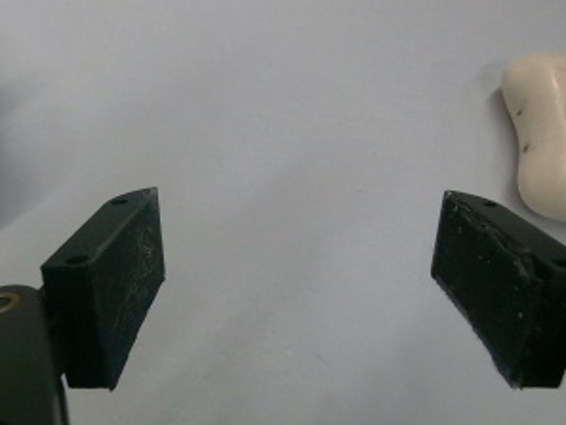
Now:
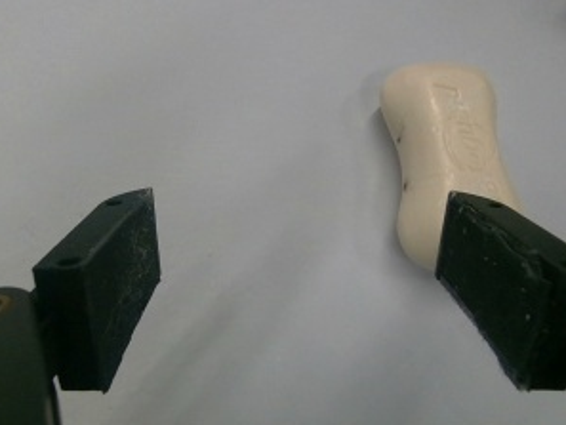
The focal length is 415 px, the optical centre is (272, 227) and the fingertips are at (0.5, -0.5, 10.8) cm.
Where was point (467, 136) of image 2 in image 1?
out of view
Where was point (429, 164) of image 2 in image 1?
[551, 129]
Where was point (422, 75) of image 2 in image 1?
[544, 60]
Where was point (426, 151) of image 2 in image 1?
[548, 119]
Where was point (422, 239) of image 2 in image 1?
[541, 190]
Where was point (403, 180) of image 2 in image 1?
[521, 144]
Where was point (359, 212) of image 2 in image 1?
[479, 171]
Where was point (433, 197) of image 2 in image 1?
[554, 156]
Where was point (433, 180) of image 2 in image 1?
[555, 141]
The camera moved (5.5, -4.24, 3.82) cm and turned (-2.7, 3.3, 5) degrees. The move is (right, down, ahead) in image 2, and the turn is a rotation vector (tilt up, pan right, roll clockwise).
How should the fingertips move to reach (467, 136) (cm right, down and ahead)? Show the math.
Match in image 1: out of view, so can't triangulate
Depth ~ 16.4 cm
Right of the camera = (x - centre x) * depth / focal length = (467 - 272) * 16.4 / 415 = 7.7 cm
Down from the camera = (y - centre y) * depth / focal length = (136 - 227) * 16.4 / 415 = -3.6 cm
Offset = (right, down, depth) - fingertips = (7.7, -3.6, 16.4) - (0.5, -0.5, 10.8) = (7.2, -3.1, 5.6) cm
Is that point where the fingertips would close? no
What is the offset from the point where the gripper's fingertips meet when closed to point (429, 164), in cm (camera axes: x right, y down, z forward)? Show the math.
Match in image 1: (551, 129)
Lens distortion: small
Corrected for the turn = (551, 129) rotated by (2.7, -3.3, -5) degrees = (511, 89)
Shift in x = 511 - 429 = 82 px
Pixels from centre = 511 - 272 = 239 px
Depth = (focal length * move right - pixels from centre * move ahead) / shift = (415 * 5.5 - 239 * 3.82) / 82 = (2282.5 - 912.98) / 82 = 1369.52 / 82 = 16.7 cm
Right of the camera = (x - centre x) * depth / focal length = (429 - 272) * 16.7 / 415 = 6.3 cm
Down from the camera = (y - centre y) * depth / focal length = (164 - 227) * 16.7 / 415 = -2.5 cm
Offset = (right, down, depth) - fingertips = (6.3, -2.5, 16.7) - (0.5, -0.5, 10.8) = (5.8, -2.0, 5.9) cm
Is that point where the fingertips would close? no
